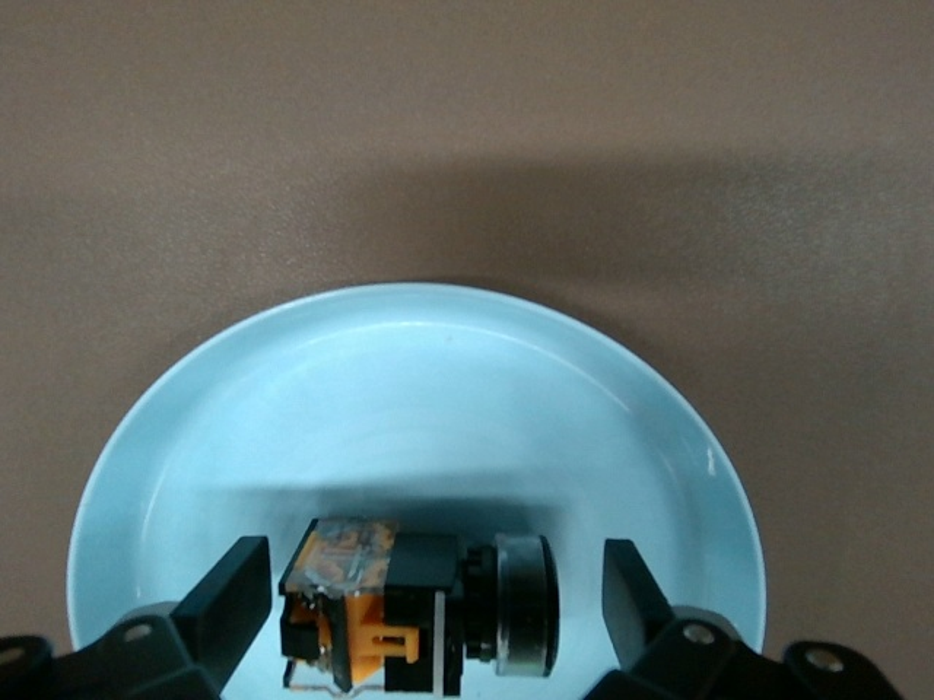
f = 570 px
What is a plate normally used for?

Holding or serving food.

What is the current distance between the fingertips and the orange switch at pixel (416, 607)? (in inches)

~1.3 in.

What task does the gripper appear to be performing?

Apparently picking up or placing a component at the plate.

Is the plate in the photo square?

No, the plate is round.

